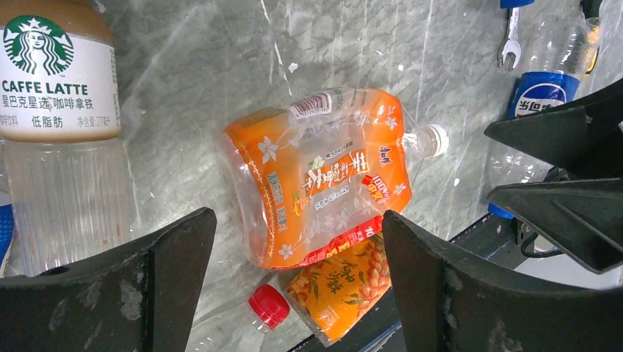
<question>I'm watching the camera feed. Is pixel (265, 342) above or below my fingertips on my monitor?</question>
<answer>below</answer>
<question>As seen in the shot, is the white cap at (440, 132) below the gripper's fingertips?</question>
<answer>no</answer>
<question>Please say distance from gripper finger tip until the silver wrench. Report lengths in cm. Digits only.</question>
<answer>35.1</answer>
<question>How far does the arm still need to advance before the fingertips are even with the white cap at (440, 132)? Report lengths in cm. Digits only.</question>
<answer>16.4</answer>
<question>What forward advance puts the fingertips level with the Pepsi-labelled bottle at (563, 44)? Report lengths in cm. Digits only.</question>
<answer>25.1</answer>
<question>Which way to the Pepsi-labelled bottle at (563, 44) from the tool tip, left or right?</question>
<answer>right</answer>
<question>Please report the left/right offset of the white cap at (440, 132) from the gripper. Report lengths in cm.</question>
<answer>13.9 right</answer>
